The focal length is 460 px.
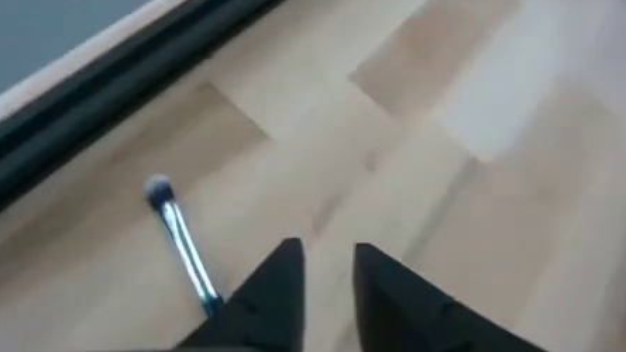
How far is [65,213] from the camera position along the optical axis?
17.0cm

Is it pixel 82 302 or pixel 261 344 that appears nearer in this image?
pixel 261 344

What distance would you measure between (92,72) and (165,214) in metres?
0.064

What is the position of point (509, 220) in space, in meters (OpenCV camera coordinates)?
(0.095, 0.021, 0.224)

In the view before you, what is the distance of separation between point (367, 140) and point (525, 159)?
8.8 cm

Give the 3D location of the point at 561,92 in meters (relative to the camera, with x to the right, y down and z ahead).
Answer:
(0.144, -0.049, 0.271)

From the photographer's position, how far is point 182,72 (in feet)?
0.680

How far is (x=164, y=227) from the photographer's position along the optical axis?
178 mm

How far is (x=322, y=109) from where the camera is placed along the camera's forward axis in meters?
0.221

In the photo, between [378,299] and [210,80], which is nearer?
[378,299]

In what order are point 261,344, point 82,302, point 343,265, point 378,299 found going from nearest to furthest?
point 261,344
point 378,299
point 82,302
point 343,265

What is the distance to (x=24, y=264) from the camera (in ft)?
0.522

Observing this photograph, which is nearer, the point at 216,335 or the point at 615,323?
the point at 216,335

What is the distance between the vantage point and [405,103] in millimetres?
236

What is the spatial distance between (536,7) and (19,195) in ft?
1.003

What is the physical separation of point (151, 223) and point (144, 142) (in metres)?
0.036

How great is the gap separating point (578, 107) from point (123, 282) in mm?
258

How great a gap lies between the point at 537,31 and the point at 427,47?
8.3 cm

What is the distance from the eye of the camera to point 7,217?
163 mm

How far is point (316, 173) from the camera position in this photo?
0.206 meters

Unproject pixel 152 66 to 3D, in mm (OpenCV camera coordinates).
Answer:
(-68, -46, 191)

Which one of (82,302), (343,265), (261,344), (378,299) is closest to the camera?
(261,344)

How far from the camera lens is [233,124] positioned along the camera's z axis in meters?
0.204
